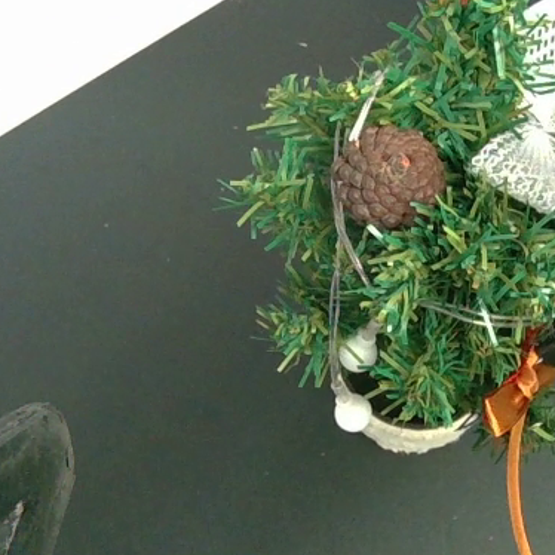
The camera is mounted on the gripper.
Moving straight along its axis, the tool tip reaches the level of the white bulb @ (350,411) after 0.112 m.
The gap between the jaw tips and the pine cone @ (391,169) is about 0.119 m.
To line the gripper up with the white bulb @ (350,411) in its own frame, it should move 0.001 m to the right and 0.096 m down.
